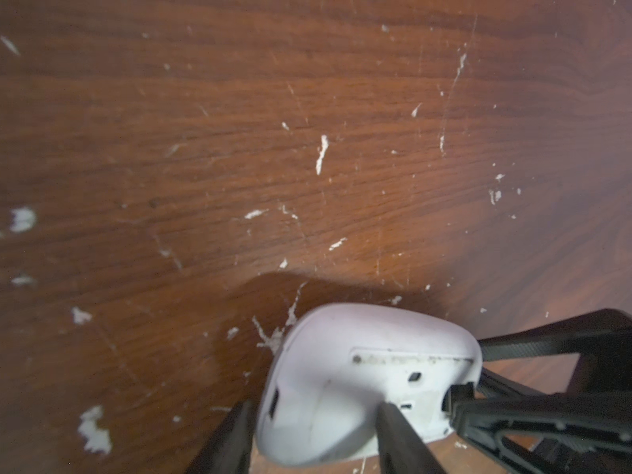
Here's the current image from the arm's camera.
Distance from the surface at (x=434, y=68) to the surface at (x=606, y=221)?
33.4 cm
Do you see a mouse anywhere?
yes
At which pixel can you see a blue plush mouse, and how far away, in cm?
can't see any blue plush mouse
